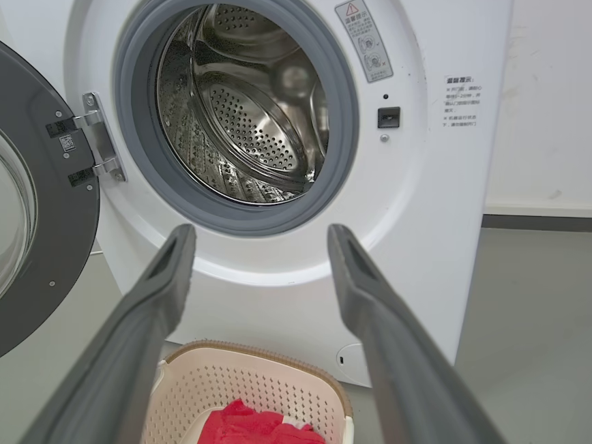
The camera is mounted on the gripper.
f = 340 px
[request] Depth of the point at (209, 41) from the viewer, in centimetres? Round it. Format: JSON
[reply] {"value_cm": 76}
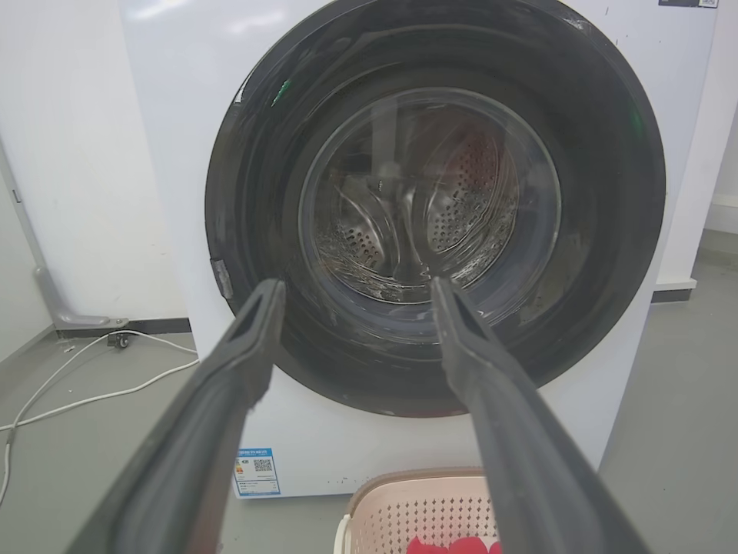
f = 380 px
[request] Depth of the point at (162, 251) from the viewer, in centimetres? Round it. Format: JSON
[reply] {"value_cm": 105}
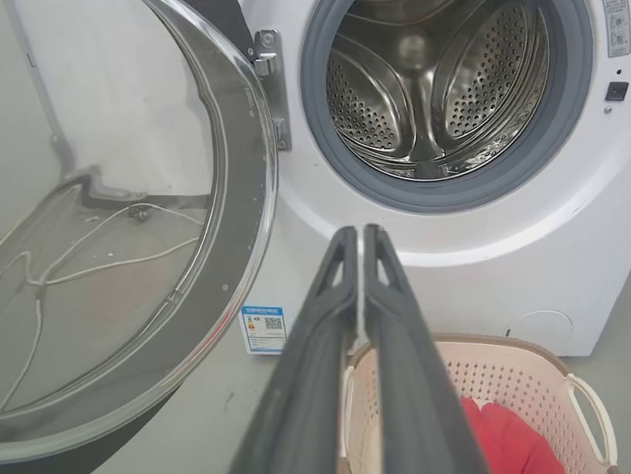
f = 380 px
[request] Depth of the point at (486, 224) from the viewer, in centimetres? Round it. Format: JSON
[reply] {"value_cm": 52}
